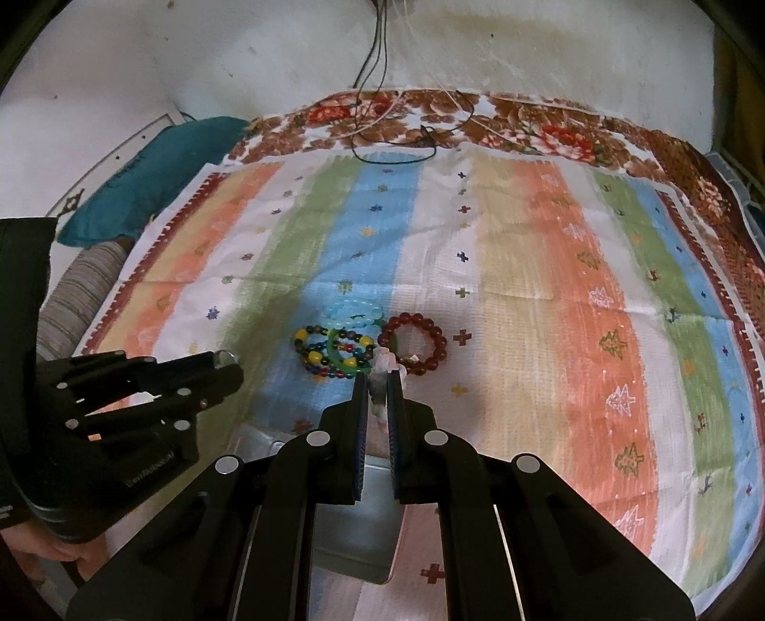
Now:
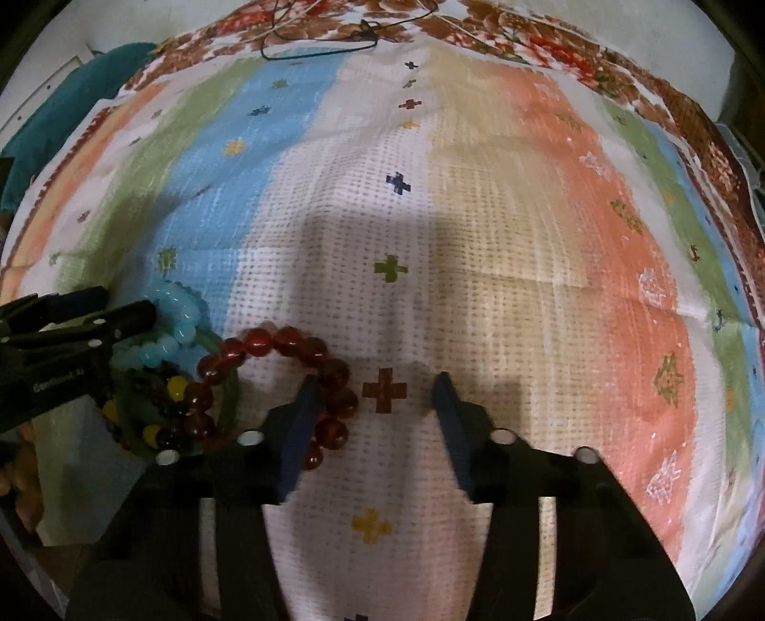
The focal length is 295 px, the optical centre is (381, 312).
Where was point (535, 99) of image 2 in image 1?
[540, 189]
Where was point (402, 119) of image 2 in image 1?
[461, 221]
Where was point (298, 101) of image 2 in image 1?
[398, 203]
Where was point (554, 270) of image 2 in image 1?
[535, 292]
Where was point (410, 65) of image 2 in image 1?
[461, 175]
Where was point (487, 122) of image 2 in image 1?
[507, 216]
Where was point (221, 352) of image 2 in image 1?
[393, 323]
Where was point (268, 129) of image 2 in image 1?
[386, 222]
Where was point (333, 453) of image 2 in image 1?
[442, 362]
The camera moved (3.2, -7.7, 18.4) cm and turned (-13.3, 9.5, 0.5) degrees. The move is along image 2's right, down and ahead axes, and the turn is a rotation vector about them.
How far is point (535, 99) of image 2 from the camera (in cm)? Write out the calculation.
In image 1: (540, 189)
Lens distortion: too large to triangulate
Depth by eye: about 24.2 cm
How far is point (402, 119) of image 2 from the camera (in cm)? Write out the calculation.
In image 1: (461, 221)
Lens distortion: too large to triangulate
Depth by eye: about 19.1 cm
